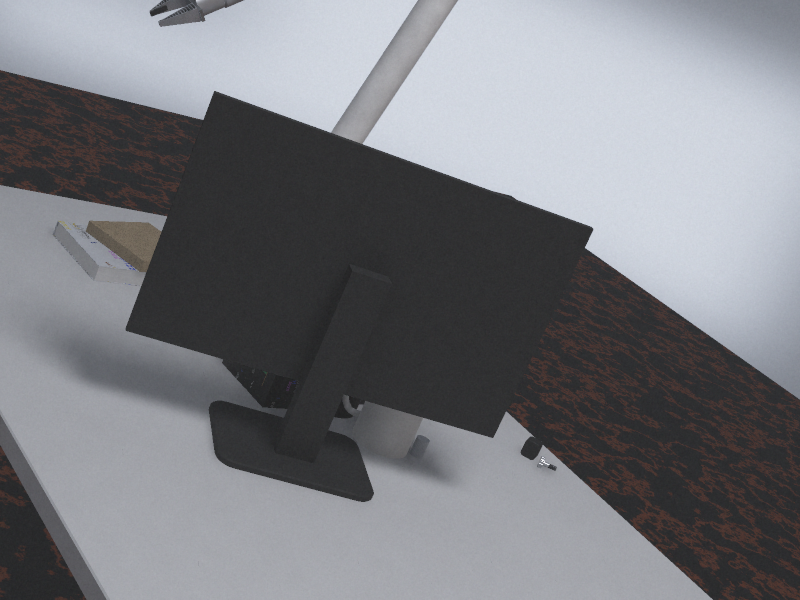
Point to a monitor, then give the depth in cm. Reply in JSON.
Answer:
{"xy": [347, 288], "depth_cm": 164.9}

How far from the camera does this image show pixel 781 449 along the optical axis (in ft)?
19.01

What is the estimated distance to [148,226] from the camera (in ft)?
7.28

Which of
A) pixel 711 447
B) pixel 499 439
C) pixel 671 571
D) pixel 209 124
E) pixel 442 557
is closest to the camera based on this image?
pixel 209 124

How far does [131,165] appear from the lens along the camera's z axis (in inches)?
226.75

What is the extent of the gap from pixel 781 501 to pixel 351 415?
11.886ft

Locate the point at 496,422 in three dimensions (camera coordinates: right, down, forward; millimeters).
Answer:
(132, 168, 1799)

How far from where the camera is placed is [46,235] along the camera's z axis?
2.13m

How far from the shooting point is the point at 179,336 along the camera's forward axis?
5.439 feet

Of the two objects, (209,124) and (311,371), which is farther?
(311,371)

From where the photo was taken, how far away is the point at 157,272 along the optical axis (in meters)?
1.62

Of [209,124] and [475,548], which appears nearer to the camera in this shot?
[209,124]

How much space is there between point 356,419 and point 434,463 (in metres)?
0.13

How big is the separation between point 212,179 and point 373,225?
21.0 cm

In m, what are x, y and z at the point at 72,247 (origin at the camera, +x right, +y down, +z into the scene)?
(-0.522, -0.084, 2.093)

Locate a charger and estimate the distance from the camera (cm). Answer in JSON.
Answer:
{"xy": [531, 448], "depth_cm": 207.8}

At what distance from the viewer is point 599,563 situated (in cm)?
183.5

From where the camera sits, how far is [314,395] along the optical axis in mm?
1698

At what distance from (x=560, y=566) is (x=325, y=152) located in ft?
2.12
